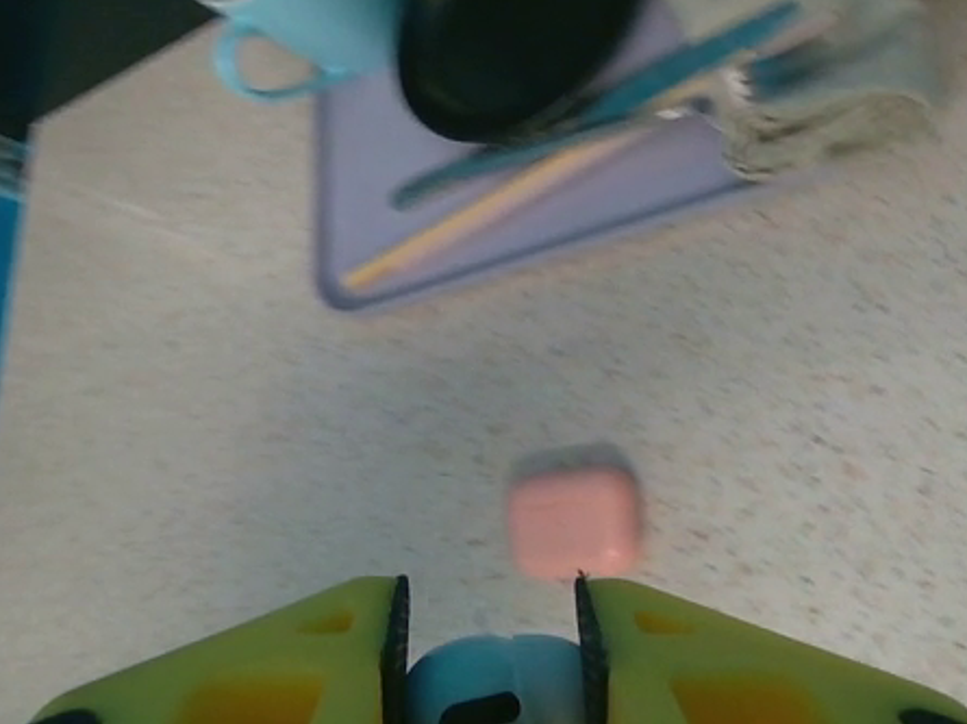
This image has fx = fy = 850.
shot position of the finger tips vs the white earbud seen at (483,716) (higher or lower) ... higher
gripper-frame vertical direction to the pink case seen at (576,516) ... down
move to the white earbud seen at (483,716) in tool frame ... 0.0 in to the left, 0.0 in down, 0.4 in back
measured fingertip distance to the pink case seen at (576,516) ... 10.3 in
